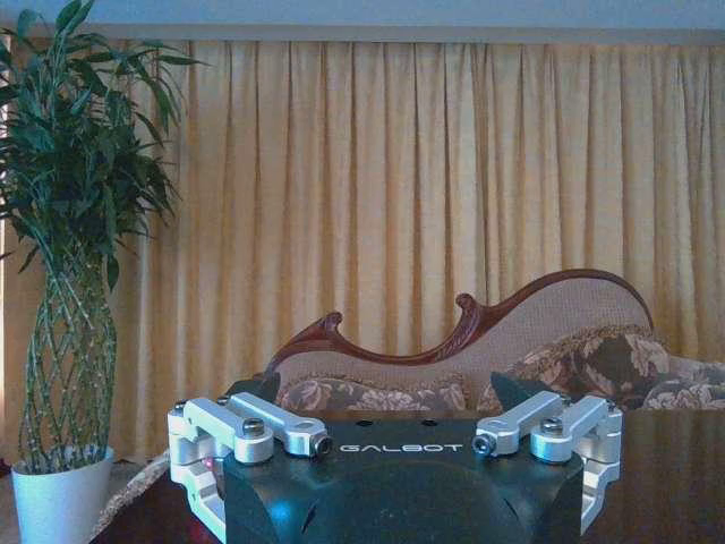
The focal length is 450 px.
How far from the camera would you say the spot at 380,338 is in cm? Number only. 241
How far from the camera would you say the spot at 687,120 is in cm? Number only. 248
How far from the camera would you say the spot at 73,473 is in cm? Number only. 164
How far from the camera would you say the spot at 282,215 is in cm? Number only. 242
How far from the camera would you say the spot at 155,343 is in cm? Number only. 237
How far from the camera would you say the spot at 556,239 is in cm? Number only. 245
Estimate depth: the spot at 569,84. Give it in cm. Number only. 250
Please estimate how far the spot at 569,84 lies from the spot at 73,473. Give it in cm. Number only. 300
